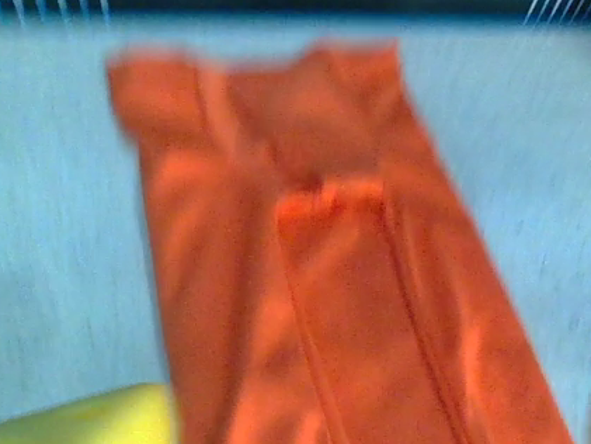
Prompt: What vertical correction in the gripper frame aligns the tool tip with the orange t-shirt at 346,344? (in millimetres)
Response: Move the gripper 181 millimetres down.

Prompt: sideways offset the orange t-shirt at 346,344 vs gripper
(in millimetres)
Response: Best guess: 24 millimetres left.

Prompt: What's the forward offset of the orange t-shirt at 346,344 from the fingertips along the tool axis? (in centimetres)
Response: 23.2 centimetres in the pointing direction.

